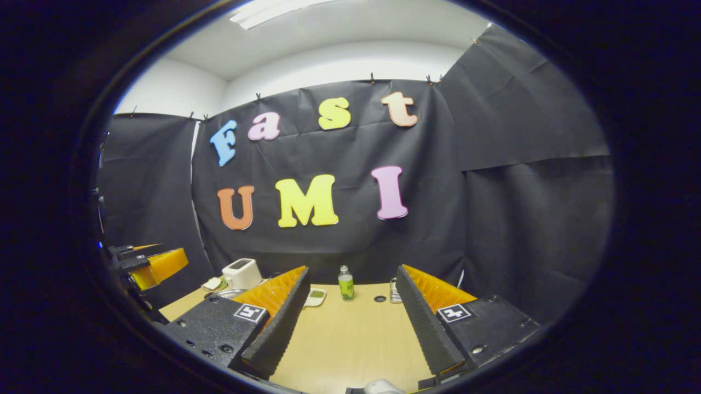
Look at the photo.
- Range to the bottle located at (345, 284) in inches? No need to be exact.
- Along the camera's viewing axis, the bottle located at (345, 284) is 26 inches out.
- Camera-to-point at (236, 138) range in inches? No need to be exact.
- From where the picture was taken, the point at (236, 138) is about 37 inches away.
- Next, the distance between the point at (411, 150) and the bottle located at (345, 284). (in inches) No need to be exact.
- Going straight from the point at (411, 150) to the bottle located at (345, 284) covers 33 inches.
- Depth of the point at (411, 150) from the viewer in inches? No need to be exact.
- The z-distance from the camera to the point at (411, 150) is 36 inches.
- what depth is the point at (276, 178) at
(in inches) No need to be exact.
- From where the picture was taken, the point at (276, 178) is about 39 inches away.
